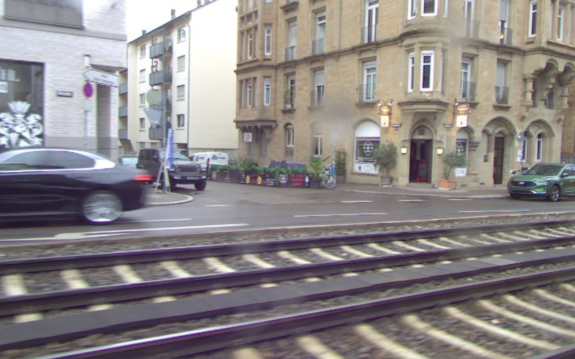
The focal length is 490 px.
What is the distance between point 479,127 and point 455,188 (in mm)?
5141

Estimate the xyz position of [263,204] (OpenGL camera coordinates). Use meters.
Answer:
(-0.71, -0.69, -14.04)

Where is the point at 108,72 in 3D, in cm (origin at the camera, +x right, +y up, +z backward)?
(-502, 290, -1318)

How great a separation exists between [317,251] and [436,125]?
61.6ft

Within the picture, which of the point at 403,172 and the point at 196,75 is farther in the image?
the point at 196,75

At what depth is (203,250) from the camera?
703 cm

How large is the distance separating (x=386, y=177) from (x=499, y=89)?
8468 mm

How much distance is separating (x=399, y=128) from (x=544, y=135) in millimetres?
11712

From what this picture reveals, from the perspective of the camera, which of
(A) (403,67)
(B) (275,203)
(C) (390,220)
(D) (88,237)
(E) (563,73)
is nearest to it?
(D) (88,237)

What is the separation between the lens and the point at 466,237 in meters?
10.1

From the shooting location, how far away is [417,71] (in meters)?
24.0

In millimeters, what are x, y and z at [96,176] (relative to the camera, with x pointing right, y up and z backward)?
(-3736, 50, -9184)

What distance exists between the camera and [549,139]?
3124 cm

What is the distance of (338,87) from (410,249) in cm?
2103

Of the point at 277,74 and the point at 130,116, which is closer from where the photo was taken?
the point at 277,74

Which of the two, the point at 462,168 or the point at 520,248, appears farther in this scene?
the point at 462,168

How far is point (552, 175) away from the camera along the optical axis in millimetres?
22173

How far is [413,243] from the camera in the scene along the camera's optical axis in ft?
29.9

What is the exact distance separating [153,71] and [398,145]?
31884 millimetres

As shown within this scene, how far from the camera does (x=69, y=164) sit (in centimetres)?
945

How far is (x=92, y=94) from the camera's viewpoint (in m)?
14.7

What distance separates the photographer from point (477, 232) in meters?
10.8

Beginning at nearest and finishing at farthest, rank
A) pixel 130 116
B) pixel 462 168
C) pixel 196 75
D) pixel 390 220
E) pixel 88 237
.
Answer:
pixel 88 237 < pixel 390 220 < pixel 462 168 < pixel 196 75 < pixel 130 116
